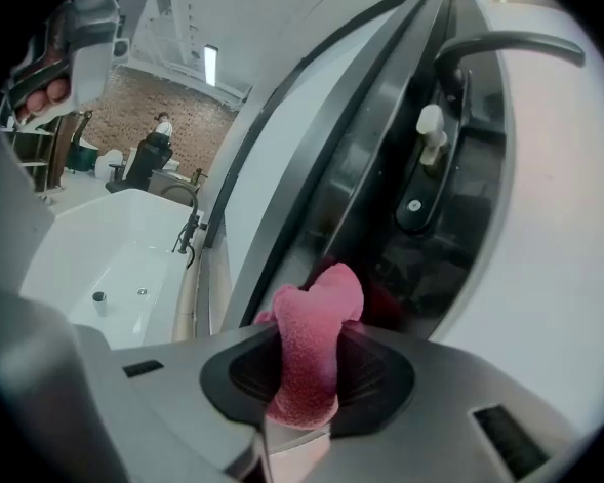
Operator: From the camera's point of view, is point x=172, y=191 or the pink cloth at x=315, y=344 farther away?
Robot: point x=172, y=191
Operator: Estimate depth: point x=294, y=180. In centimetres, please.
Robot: approx. 15.9 centimetres
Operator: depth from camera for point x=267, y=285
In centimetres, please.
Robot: approx. 16.8 centimetres
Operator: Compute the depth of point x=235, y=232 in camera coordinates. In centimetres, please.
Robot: approx. 80.1 centimetres
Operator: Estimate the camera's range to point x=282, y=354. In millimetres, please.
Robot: approx. 82 millimetres
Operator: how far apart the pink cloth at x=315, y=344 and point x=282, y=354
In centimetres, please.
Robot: approx. 2.2 centimetres
